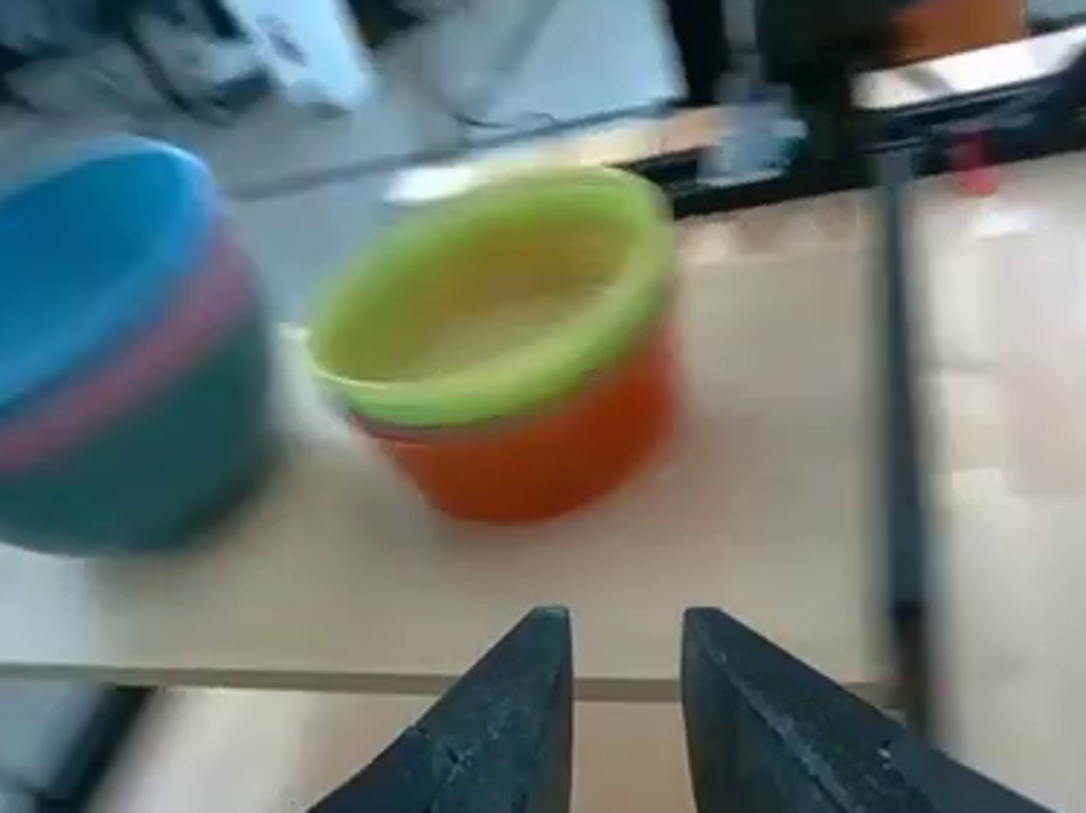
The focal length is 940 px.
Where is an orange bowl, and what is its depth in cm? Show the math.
Location: (518, 468)
Endpoints: (415, 481), (676, 393)
Span in the image = √((676 - 415)² + (481 - 393)²) = 275 px
True span ≈ 8.8 cm
Distance from the camera = focal length × true span / span in the image = 940 × 8.8 / 275 = 30.1 cm
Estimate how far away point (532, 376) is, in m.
0.26
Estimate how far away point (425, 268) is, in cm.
33.8
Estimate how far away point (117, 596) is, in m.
0.35
